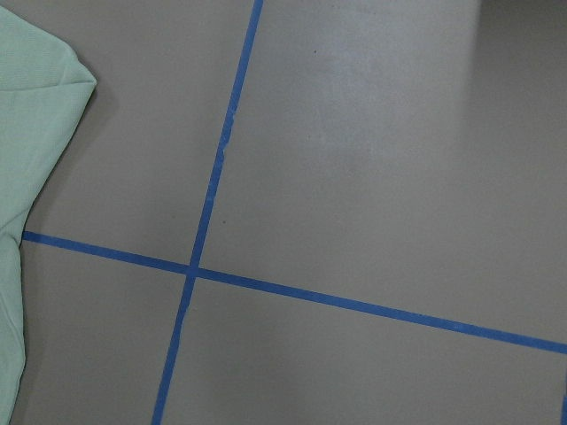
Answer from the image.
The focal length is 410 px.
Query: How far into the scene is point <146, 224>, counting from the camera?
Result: approx. 435 millimeters
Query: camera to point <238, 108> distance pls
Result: approx. 451 millimeters
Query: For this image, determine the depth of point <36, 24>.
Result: approx. 466 millimeters
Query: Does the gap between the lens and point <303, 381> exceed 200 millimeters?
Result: yes
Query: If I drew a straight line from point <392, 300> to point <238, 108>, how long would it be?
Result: approx. 263 millimeters
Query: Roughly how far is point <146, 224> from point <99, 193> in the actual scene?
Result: approx. 62 millimeters
